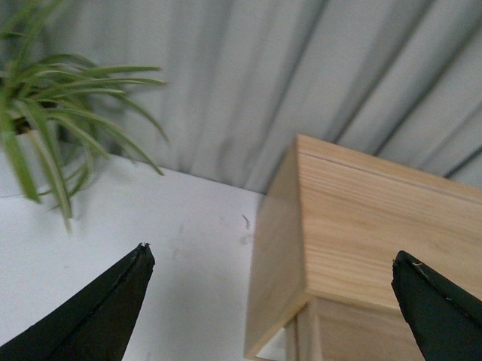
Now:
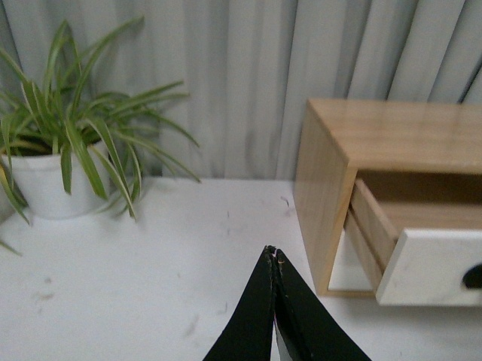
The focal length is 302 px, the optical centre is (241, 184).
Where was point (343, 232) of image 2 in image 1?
[282, 328]
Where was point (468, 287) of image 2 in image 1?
out of view
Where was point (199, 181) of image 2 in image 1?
[162, 173]
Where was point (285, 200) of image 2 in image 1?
[245, 220]
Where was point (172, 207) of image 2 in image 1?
[121, 206]
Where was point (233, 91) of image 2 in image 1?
[217, 95]
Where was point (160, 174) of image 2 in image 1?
[120, 154]
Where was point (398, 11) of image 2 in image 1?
[429, 67]
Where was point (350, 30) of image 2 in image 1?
[369, 70]
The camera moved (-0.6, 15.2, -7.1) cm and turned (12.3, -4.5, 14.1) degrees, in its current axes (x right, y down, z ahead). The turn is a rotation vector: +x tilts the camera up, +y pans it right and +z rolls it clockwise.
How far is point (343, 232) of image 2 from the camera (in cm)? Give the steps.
Match in image 1: (282, 328)
Lens distortion: small
Without the rotation = (282, 328) rotated by (-12.3, 4.5, -14.1) degrees = (362, 401)
Shift in y = 401 - 232 = 169 px
Pixels from centre = 401 - 184 = 217 px
Depth = (focal length * move down - pixels from centre * move ahead) / shift = (302 * 15.2 - 217 * (-7.1)) / 169 = (4590.4 - (-1540.7)) / 169 = 6131.1 / 169 = 36.3 cm
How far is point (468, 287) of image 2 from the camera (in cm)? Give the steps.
Match in image 1: out of view, so can't triangulate
Depth ≈ 25.1 cm
